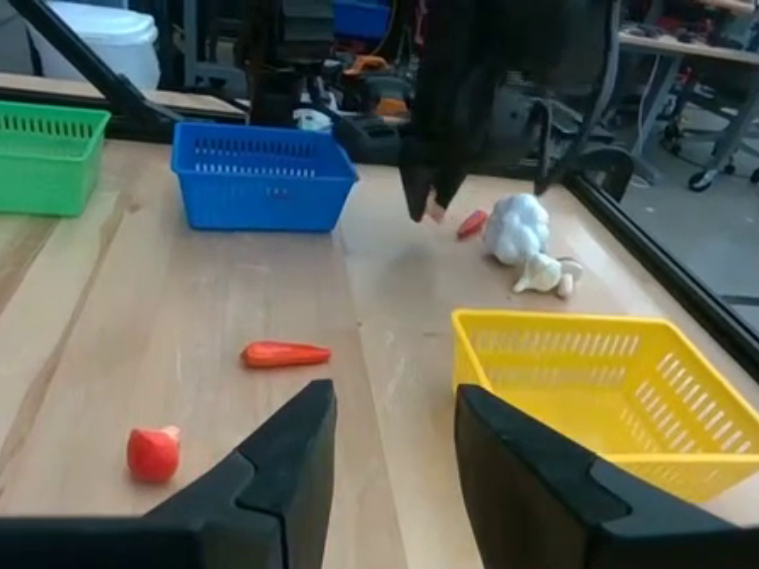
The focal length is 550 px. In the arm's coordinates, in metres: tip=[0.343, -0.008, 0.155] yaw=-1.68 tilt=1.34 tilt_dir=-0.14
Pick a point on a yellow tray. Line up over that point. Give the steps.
Yellow tray: pixel (608, 376)
Where the gripper would land: below the picture
Error right in the picture ≈ 0.179 m
Error up in the picture ≈ 0.194 m
Picture right, in the arm's axes = (cos(yaw), sin(yaw)) = (cos(-1.68), sin(-1.68)) = (-0.109, -0.994)
Picture up, in the arm's axes = (-sin(yaw), cos(yaw)) = (0.994, -0.109)
Move = error right × picture right + error up × picture up = 0.179 × (-0.109, -0.994) + 0.194 × (0.994, -0.109) = (0.173, -0.199) m
New position = tip + move = (0.343, -0.008) + (0.173, -0.199) = (0.516, -0.207) m
Distance to move = √(0.173² + (-0.199)²) = 0.264 m
Lined up to begin with (within 0.02 m)? 0.264 ≥ 0.02, so no
